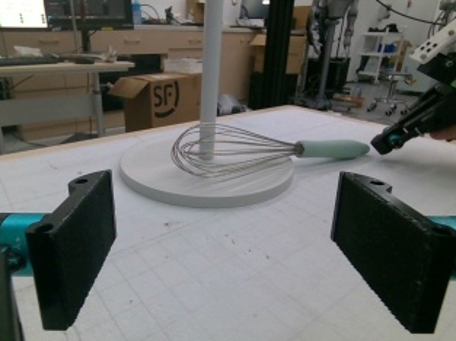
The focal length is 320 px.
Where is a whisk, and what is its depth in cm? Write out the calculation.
Location: (246, 152)
Edges: (172, 150), (367, 150)
Apparent size = 367 - 172 = 195 px
True size: about 26.6 cm
Depth = focal length * true size / apparent size = 320 * 26.6 / 195 = 43.7 cm
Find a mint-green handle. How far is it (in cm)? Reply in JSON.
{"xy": [338, 149], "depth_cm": 41.1}
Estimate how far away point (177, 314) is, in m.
0.19
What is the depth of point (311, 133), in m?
0.54
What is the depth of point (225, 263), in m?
0.23
